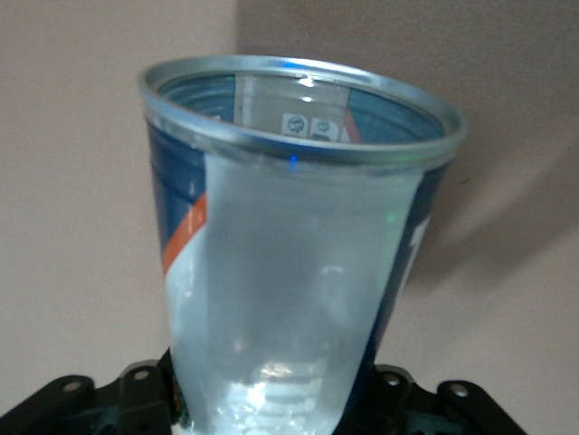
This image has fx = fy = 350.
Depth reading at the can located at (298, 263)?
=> Maybe 87mm.
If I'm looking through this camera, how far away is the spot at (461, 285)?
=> It's 147mm away.
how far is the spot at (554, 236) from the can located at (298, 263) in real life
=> ~103mm
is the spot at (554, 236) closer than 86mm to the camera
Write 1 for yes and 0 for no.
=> 0
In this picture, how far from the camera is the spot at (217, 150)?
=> 79mm or so.
